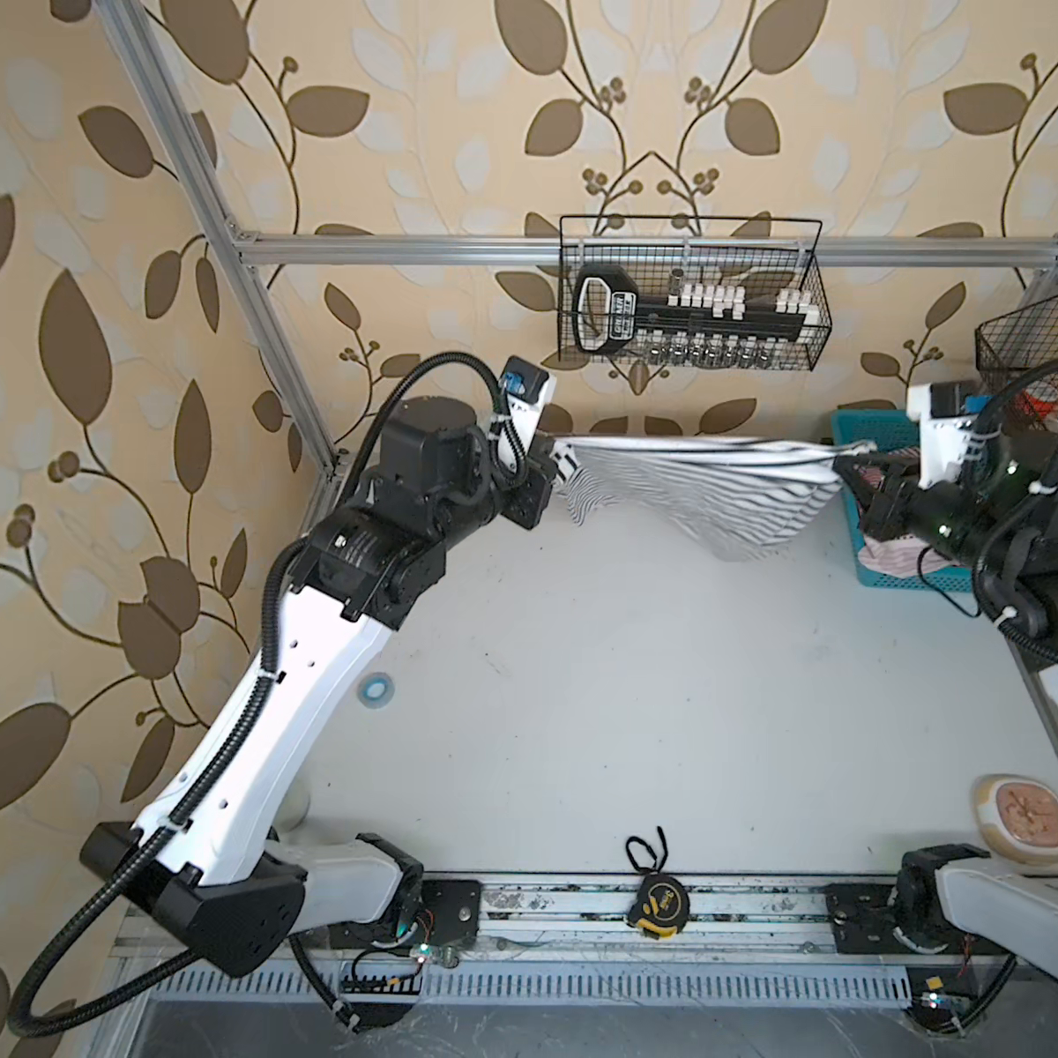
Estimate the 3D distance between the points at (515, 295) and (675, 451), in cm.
49.2
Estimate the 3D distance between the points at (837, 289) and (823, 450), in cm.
45.5
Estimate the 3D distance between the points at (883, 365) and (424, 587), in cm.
94.1
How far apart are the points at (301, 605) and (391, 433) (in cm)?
13.2
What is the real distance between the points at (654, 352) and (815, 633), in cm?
49.2
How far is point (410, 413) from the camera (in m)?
0.466
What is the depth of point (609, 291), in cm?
82.6
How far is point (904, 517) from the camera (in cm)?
58.2
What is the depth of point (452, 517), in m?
0.503
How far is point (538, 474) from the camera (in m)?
0.574
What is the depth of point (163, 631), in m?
0.832
